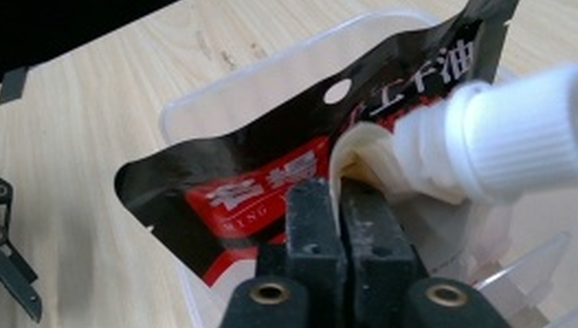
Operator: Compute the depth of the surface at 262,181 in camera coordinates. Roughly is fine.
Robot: 12 centimetres
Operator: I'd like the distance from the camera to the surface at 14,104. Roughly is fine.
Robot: 41 centimetres
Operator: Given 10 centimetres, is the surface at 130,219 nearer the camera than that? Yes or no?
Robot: no
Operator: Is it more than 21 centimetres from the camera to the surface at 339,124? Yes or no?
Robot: no
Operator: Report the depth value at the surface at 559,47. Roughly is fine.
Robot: 31 centimetres
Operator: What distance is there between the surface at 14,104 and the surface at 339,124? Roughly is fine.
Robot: 39 centimetres
